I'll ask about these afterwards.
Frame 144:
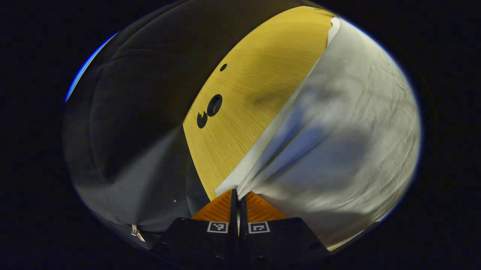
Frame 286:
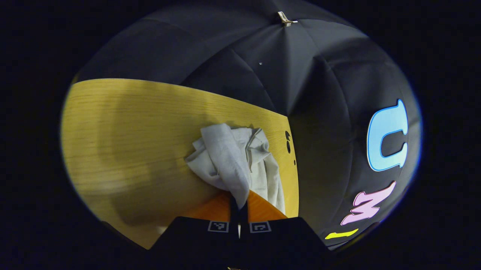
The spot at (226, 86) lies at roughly 0.58 metres from the camera.
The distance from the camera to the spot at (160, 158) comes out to 0.09 metres.
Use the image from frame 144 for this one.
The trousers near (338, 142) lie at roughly 0.09 metres from the camera.
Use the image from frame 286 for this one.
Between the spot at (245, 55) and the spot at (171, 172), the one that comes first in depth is the spot at (171, 172).
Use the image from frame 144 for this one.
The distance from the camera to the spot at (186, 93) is 0.33 metres.
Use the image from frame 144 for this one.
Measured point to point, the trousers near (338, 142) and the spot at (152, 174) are 0.50 metres apart.
